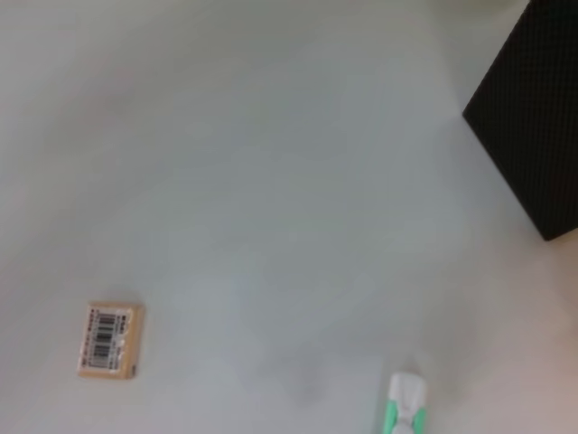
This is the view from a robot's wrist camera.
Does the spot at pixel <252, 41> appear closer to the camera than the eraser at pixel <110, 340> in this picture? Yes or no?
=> no
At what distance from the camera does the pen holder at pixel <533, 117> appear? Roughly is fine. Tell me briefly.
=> 21 cm or so.
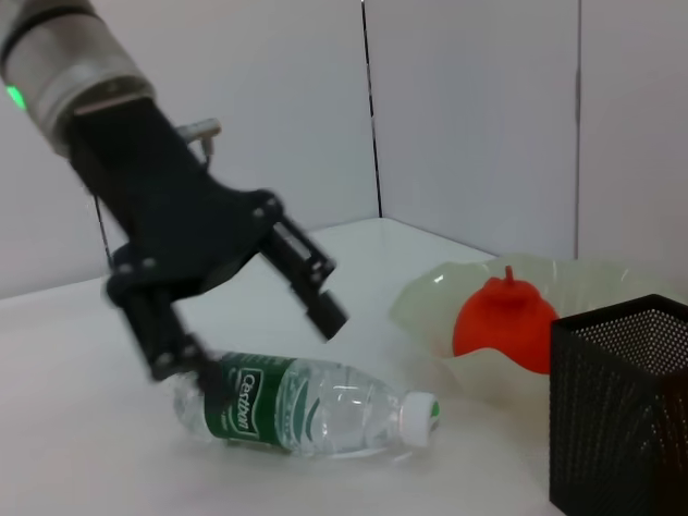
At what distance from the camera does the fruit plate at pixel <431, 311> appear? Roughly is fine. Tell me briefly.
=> 56 cm or so.
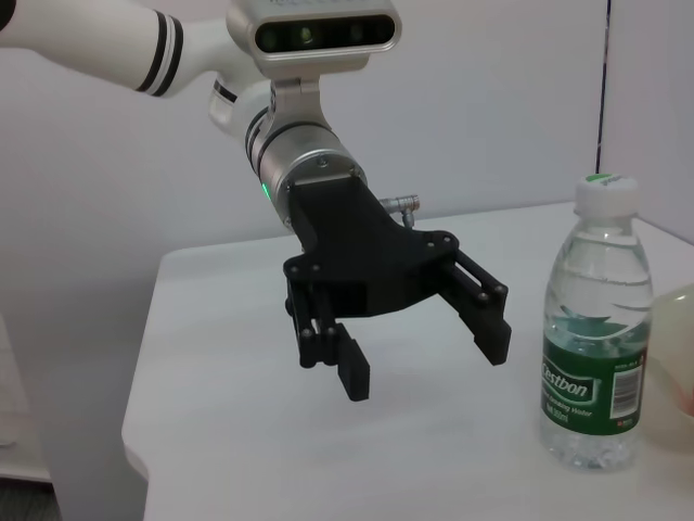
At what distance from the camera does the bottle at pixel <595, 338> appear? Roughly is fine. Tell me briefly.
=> 37 cm or so.
